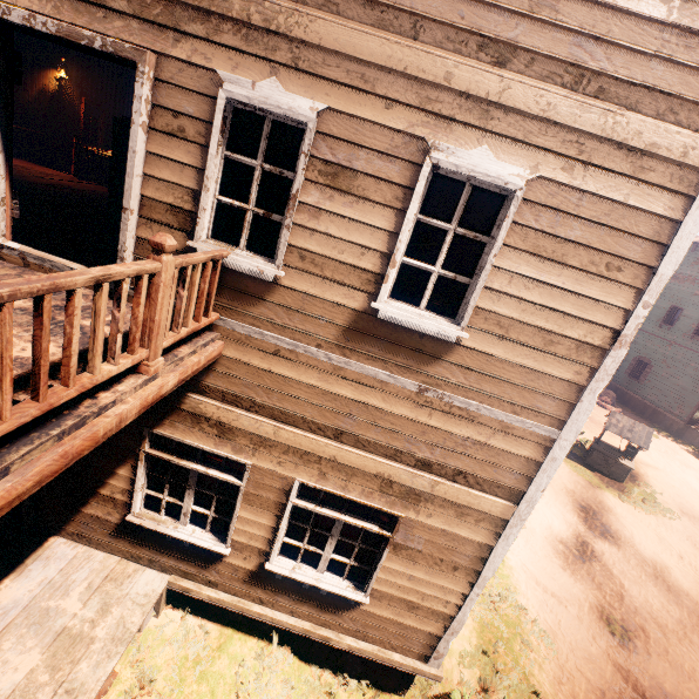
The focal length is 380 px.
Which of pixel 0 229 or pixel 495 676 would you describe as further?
pixel 495 676

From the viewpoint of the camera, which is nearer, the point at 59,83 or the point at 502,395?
the point at 502,395

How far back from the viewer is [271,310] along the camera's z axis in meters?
4.07

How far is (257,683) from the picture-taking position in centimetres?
526

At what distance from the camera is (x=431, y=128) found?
3.34m

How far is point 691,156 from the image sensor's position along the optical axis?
10.4 feet

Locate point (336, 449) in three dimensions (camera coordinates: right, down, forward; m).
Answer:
(-0.16, 1.19, 4.52)

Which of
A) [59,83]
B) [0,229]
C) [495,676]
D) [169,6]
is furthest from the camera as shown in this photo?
[59,83]

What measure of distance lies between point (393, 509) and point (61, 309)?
4.22 m

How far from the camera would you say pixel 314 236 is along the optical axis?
3.77 m

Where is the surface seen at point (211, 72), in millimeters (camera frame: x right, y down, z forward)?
(-1273, -2564, 3406)

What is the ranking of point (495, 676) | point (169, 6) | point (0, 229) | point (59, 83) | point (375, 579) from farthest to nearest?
point (59, 83), point (495, 676), point (375, 579), point (0, 229), point (169, 6)

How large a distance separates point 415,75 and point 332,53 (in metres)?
0.76

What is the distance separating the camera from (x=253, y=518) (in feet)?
16.4

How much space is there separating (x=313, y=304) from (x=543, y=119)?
2.68m

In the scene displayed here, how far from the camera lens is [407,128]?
11.0 ft

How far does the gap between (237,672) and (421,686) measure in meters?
2.94

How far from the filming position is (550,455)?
13.8 ft

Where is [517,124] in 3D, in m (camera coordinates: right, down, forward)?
(1.48, -1.98, 3.25)

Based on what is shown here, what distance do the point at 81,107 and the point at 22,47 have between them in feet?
7.62

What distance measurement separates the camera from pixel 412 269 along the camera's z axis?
11.5 m

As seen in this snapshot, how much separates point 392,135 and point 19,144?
13.4 m

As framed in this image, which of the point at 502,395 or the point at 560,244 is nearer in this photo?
the point at 560,244
